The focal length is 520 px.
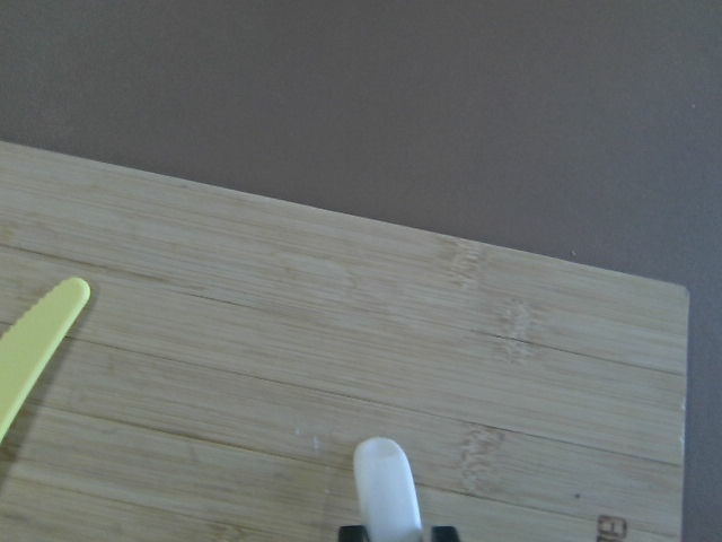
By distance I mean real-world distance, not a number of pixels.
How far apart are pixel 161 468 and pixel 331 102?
5.93 inches

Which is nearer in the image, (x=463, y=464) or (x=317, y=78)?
(x=463, y=464)

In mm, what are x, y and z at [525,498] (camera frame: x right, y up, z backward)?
(53, -73, -170)

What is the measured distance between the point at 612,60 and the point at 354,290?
6.33 inches

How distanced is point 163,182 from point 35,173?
0.145ft

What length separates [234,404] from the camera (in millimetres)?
170

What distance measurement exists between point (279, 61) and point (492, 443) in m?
0.172

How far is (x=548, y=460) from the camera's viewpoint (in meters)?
0.173

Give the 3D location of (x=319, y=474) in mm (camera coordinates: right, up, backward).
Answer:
(-13, -63, -166)

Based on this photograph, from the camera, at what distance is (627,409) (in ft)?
0.590

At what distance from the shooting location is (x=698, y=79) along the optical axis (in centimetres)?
23.5

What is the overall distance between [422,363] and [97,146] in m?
0.149

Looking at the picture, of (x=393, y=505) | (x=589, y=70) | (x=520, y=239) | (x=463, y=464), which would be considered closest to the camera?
(x=393, y=505)

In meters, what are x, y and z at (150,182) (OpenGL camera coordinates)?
(-0.075, 0.033, -0.188)

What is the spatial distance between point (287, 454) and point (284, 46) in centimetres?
16.4

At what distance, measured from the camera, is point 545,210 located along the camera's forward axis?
0.211m

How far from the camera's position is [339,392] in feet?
0.569

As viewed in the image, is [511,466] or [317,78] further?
[317,78]

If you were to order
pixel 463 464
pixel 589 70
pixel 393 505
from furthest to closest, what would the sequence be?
pixel 589 70, pixel 463 464, pixel 393 505

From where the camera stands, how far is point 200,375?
0.171 meters

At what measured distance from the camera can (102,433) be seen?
164mm

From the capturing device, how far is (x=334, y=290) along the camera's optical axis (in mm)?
183
